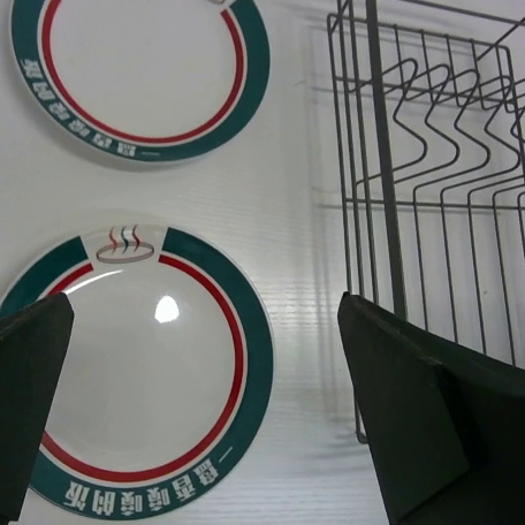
TCP lateral offset to the rack at (463, 127): 9.7 inches right
end effector to the rack at (463, 127) axial: 11.6 inches
the plate at (82, 24) side relative to gripper (left/right): left
